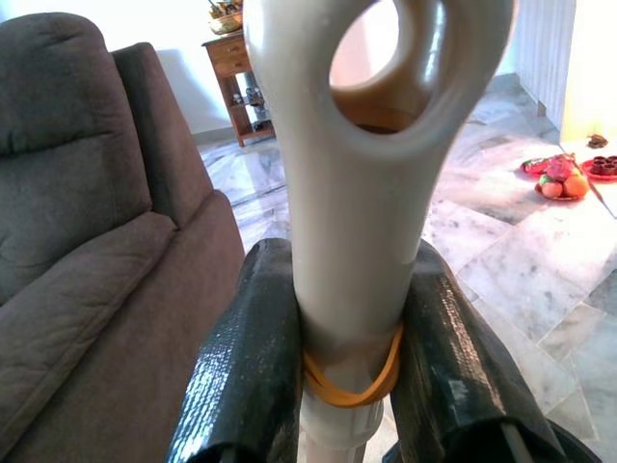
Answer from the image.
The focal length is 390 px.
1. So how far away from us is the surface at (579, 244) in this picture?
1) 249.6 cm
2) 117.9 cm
2
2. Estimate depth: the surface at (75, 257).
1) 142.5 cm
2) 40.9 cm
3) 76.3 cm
3
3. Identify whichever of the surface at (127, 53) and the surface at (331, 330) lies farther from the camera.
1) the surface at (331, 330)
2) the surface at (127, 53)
2
